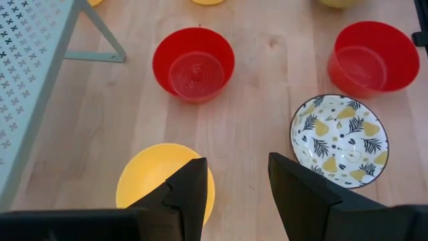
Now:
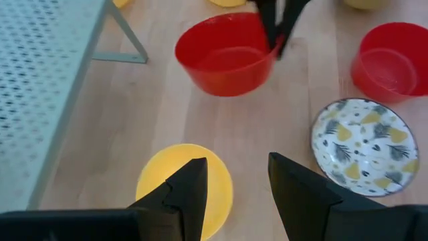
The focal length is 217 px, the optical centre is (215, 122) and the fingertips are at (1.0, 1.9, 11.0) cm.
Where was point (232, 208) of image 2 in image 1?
[215, 205]
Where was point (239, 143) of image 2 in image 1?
[220, 141]
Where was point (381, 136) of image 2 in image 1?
[356, 130]
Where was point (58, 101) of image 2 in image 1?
[27, 103]
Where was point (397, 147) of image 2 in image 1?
[370, 140]
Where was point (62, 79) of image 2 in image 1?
[31, 80]
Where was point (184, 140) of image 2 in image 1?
[165, 140]
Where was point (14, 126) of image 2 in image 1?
out of view
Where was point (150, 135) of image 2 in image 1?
[130, 136]
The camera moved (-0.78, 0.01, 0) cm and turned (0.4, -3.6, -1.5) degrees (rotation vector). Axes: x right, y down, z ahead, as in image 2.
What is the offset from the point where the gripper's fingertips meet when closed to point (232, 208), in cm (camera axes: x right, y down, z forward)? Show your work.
In image 1: (215, 205)
Lens distortion: small
Corrected for the turn = (215, 205) rotated by (-0.4, 3.6, 1.5) degrees = (226, 207)
Shift in x = 226 − 232 = -6 px, too small to triangulate
Depth ≈ 29.3 cm
Right of the camera = (x − centre x) × depth / focal length = (232 − 215) × 29.3 / 217 = 2.3 cm
Down from the camera = (y − centre y) × depth / focal length = (208 − 122) × 29.3 / 217 = 11.6 cm
From the fingertips = (right, down, depth) − fingertips = (2.3, 11.6, 29.3) − (1.0, 1.9, 11.0) = (1.3, 9.7, 18.3) cm
If I closed now, would that point be between the fingertips? no
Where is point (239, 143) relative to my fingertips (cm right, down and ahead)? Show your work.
In image 1: (220, 141)
Lens distortion: small
Corrected for the turn = (220, 141) rotated by (-0.4, 3.6, 1.5) degrees = (233, 143)
Shift in x = 233 − 239 = -6 px, too small to triangulate
Depth ≈ 32.1 cm
Right of the camera ≈ 3.4 cm
Down from the camera ≈ 3.1 cm
From the fingertips = (right, down, depth) − fingertips = (3.4, 3.1, 32.1) − (1.0, 1.9, 11.0) = (2.4, 1.2, 21.1) cm
If I closed now, would that point be between the fingertips? no
